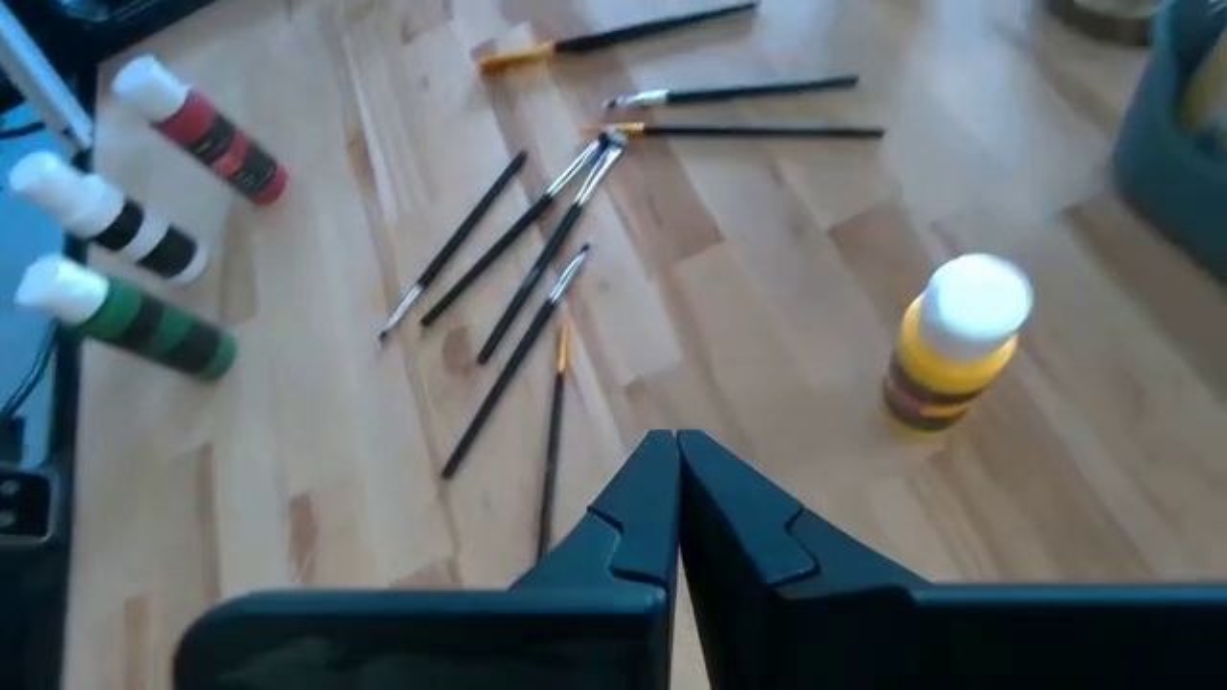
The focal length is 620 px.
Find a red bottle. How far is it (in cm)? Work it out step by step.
Pixel: (181, 112)
Endpoints: (187, 150), (217, 110)
Apparent span = sqrt((217 - 187)^2 + (150 - 110)^2) = 50 px
Physical span: about 3.0 cm
Depth = focal length * physical span / apparent span = 620 * 3.0 / 50 = 37.2 cm
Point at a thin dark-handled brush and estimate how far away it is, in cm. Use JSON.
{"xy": [572, 46], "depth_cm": 39.7}
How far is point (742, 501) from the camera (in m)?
0.075
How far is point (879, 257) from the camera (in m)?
0.294
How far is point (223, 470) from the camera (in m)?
0.341
